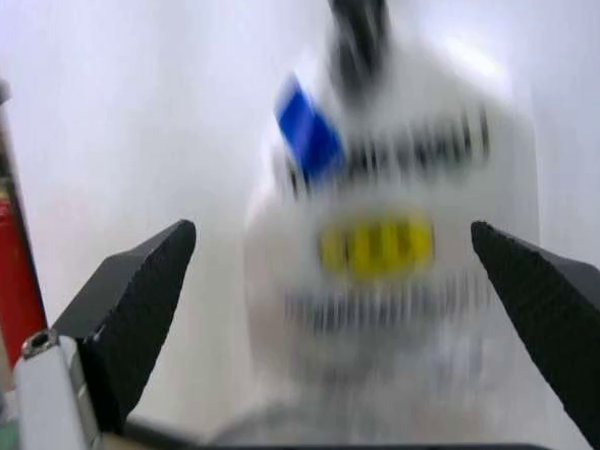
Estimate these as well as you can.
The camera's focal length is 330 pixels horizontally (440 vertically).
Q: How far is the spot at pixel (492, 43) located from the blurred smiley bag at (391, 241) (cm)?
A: 19.7 cm.
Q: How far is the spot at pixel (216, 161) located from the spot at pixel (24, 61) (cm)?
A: 48.3 cm.
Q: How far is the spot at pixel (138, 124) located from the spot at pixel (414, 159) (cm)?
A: 45.7 cm.
